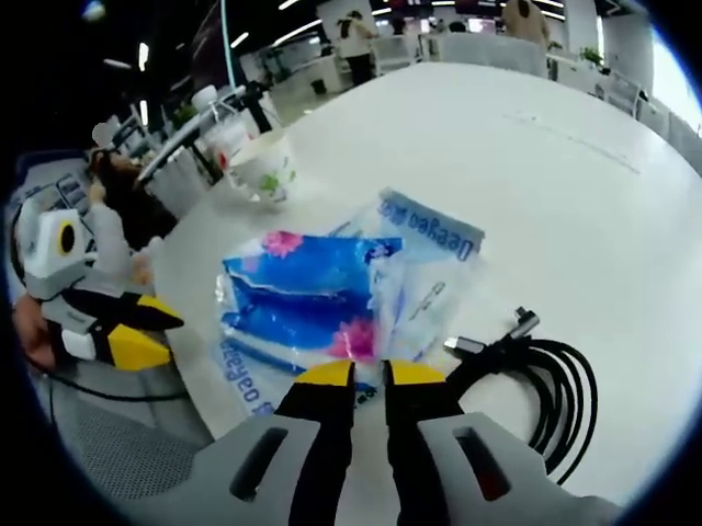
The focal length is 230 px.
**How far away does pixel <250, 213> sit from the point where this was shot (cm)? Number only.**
28.3

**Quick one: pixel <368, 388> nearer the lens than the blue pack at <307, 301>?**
Yes.

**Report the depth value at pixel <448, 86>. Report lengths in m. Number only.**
0.438

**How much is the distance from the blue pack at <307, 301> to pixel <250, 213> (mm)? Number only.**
192

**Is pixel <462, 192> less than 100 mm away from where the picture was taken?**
No.

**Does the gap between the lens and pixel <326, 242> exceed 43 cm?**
No.

